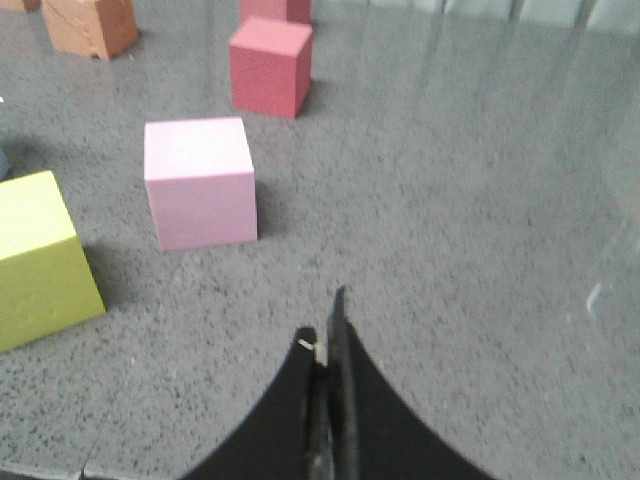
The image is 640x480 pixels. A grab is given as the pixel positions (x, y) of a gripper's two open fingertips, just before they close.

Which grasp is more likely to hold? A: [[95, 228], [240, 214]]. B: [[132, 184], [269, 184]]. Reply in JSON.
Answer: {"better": "B", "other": "finger_hits_object"}

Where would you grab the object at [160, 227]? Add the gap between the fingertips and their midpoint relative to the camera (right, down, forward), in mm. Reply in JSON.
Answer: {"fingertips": [[134, 190], [265, 178]], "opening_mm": 85, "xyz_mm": [-76, -29, 328]}

